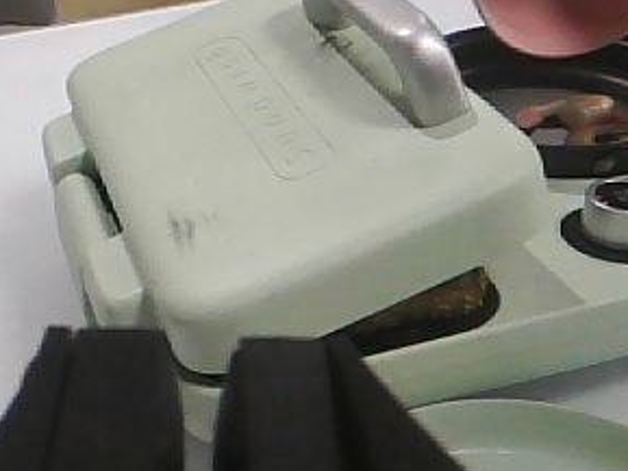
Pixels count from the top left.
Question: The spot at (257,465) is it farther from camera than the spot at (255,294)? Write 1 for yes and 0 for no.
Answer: 0

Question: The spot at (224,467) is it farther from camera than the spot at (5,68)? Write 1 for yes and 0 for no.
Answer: 0

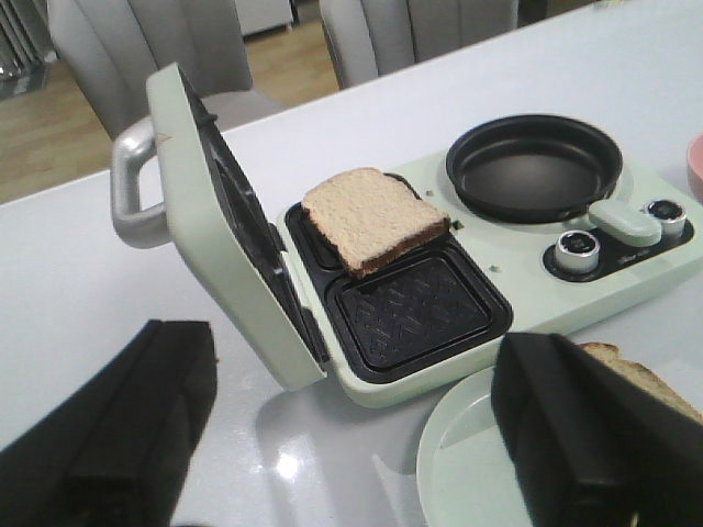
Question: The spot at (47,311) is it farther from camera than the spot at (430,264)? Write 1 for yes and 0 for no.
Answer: 1

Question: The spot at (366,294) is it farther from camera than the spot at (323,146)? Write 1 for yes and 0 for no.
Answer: 0

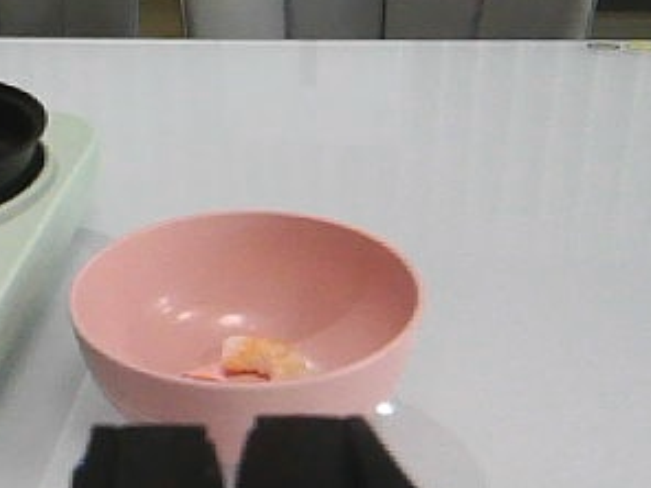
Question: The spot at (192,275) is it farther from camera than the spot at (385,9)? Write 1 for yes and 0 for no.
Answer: 0

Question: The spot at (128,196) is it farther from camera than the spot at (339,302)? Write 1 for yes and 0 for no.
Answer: 1

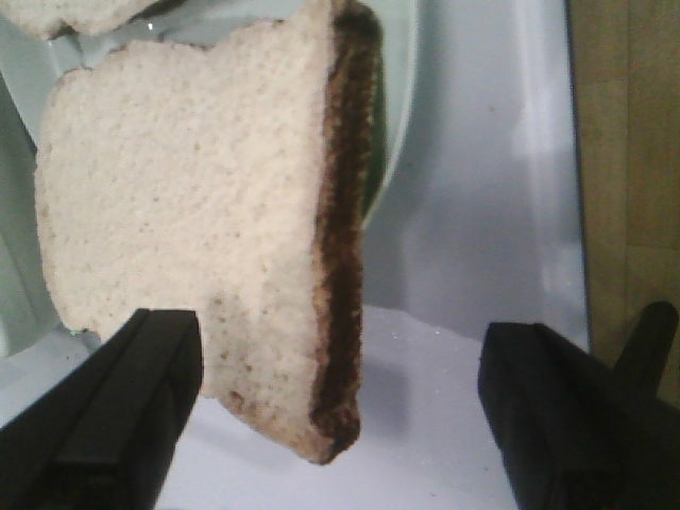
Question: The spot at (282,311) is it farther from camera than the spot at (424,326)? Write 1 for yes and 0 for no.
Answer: 0

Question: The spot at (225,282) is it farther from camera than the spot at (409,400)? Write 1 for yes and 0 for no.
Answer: 0

